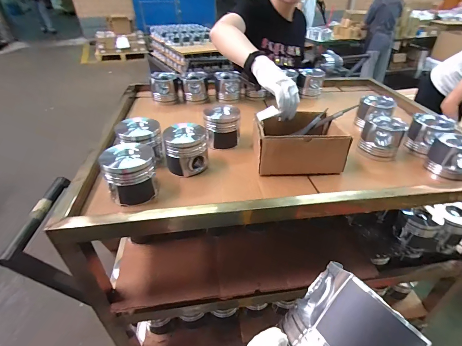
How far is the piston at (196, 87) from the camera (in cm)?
96.1
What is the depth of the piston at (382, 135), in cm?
68.2
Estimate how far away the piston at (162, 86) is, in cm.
95.5
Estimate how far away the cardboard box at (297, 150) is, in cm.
64.3
